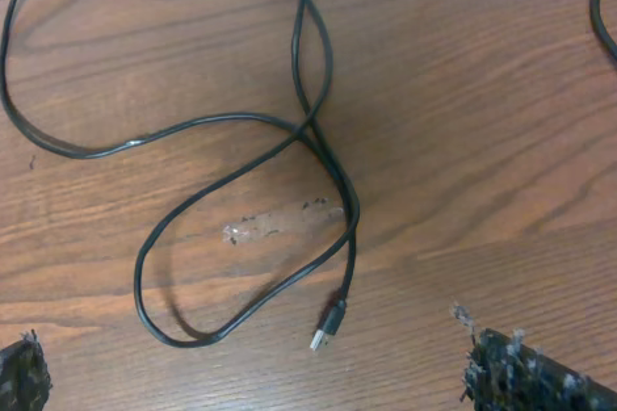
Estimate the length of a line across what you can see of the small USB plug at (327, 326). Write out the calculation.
Physical size ≈ 3.3 cm
Edge pixels: (317, 348), (341, 300)
Size in pixels = √((341 - 317)² + (348 - 300)²) = 54 px
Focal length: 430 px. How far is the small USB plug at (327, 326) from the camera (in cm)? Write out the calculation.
Distance = focal length × physical size / size in pixels = 430 × 3.3 / 54 = 26.3 cm
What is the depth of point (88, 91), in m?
0.335
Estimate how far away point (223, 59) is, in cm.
32.3
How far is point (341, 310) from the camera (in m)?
0.266
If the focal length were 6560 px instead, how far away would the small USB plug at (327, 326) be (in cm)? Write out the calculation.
Distance = focal length × physical size / size in pixels = 6560 × 3.3 / 54 = 400.9 cm
